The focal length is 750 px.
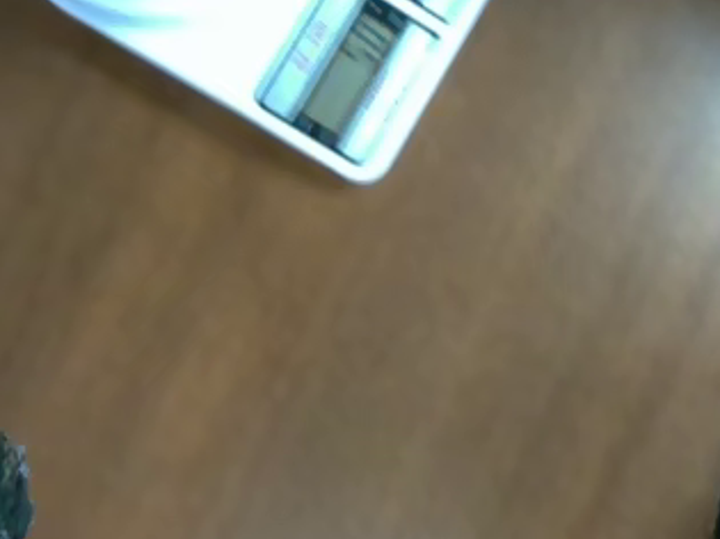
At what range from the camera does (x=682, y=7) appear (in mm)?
336

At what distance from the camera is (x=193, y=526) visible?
0.335 m

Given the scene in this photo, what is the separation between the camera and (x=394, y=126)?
320 mm

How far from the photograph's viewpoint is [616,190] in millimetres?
336

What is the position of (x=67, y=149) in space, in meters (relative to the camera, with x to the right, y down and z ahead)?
(-0.130, -0.054, 0.334)

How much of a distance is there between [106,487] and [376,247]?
6.27 inches

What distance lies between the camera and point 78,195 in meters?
0.334

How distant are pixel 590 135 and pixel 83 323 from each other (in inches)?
9.61

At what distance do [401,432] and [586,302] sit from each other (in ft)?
0.337

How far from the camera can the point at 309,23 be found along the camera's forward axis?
31.3 centimetres

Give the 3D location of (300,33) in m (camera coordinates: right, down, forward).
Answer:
(-0.025, -0.101, 0.313)

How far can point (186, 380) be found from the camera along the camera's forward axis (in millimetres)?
334

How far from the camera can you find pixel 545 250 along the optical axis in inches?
13.24

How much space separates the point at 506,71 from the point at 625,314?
0.406ft
